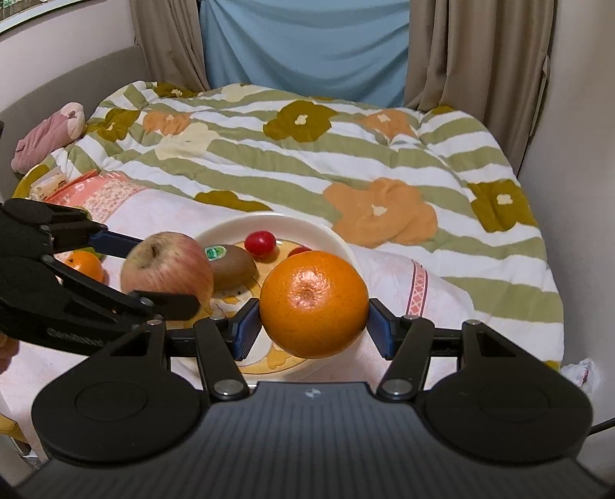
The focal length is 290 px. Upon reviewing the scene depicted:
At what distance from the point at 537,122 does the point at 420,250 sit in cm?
96.9

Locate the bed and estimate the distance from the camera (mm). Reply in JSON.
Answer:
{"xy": [346, 153], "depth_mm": 775}

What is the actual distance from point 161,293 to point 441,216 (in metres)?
0.62

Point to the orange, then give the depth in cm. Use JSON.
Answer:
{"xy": [312, 304], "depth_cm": 11.9}

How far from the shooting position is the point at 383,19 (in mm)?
1026

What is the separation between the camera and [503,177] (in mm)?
723

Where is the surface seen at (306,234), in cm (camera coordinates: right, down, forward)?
(-0.6, -0.3, 31.7)

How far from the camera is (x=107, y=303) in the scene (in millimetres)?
114

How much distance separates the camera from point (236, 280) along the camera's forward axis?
0.27 metres

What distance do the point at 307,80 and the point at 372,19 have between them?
48.4 centimetres

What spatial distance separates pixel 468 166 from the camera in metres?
0.81

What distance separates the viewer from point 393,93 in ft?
4.17

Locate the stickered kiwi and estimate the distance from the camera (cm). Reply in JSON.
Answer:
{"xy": [234, 266], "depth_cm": 26.8}

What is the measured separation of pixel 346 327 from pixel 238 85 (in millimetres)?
1396

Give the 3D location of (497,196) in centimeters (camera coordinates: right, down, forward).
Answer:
(51.6, -11.4, 67.0)

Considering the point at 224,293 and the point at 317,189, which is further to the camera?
the point at 317,189

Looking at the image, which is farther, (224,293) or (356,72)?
(356,72)

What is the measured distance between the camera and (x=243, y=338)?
0.337 feet

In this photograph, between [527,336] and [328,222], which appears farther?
[328,222]

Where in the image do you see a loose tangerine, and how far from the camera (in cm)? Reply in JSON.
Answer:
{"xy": [85, 264], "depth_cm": 25.7}

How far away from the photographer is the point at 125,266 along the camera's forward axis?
0.17 m
